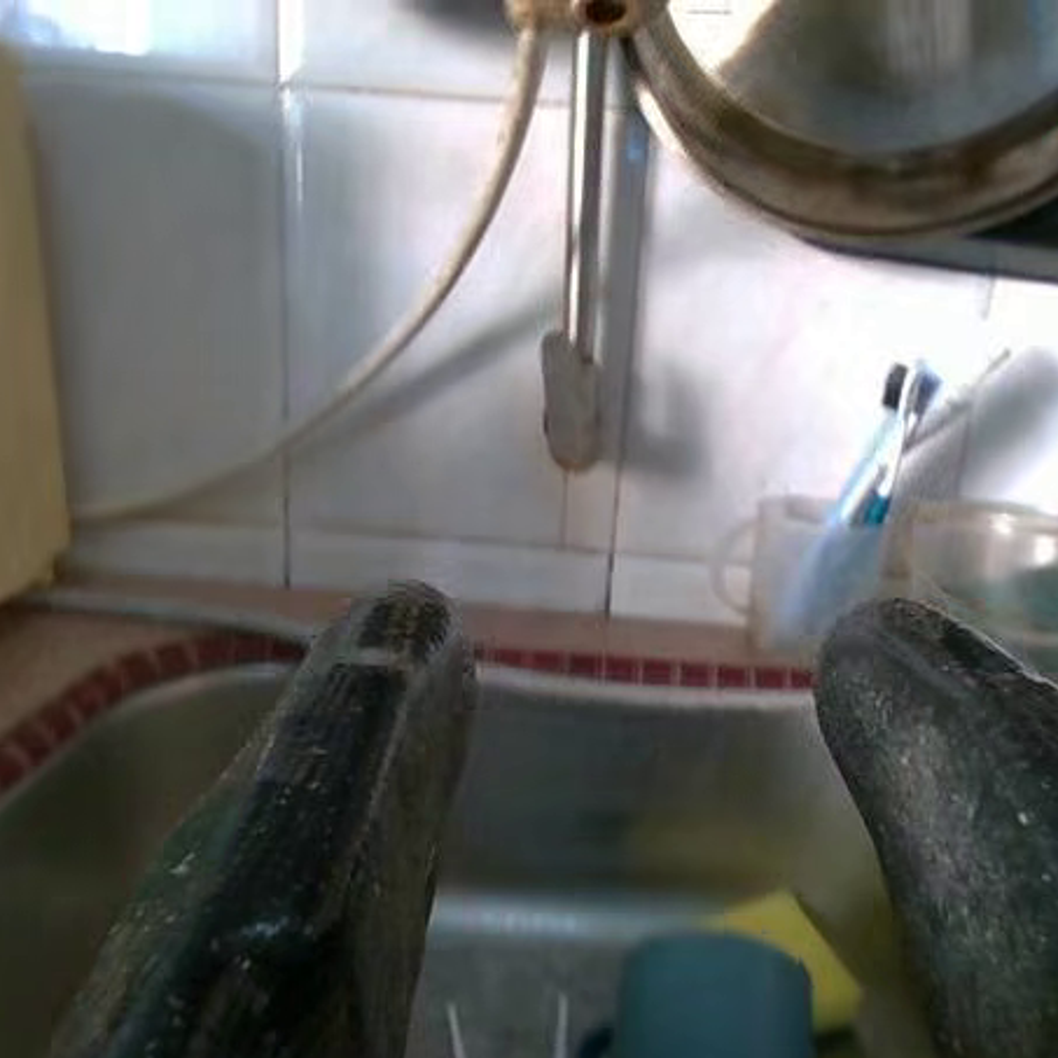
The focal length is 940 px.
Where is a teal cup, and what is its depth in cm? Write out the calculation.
Location: (704, 1040)
Endpoints: (615, 1026), (811, 1026)
Size in the image = 811 − 615 = 196 px
Real size ≈ 7.7 cm
Depth = focal length × real size / size in the image = 940 × 7.7 / 196 = 36.9 cm
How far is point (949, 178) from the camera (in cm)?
41.9
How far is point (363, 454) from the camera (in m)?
0.521
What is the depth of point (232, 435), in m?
0.519
